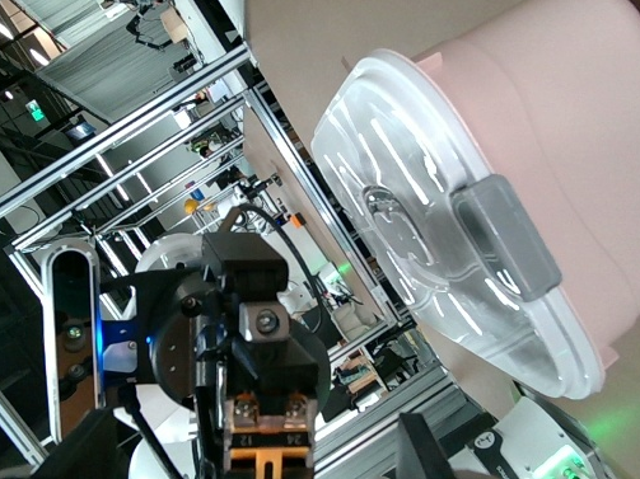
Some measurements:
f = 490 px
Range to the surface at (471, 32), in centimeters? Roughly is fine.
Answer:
28 centimeters, roughly.
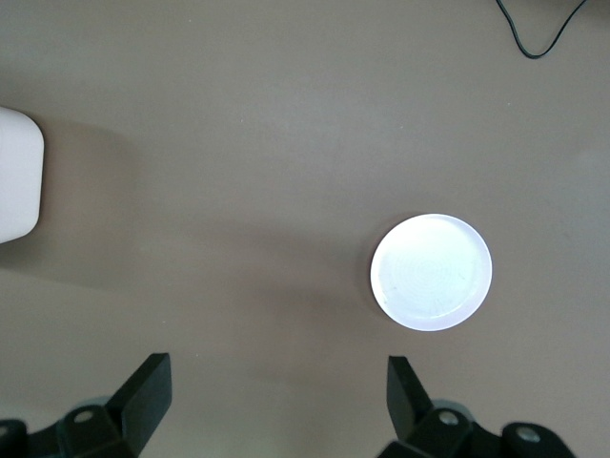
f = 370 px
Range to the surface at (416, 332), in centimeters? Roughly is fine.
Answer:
60 centimeters, roughly.
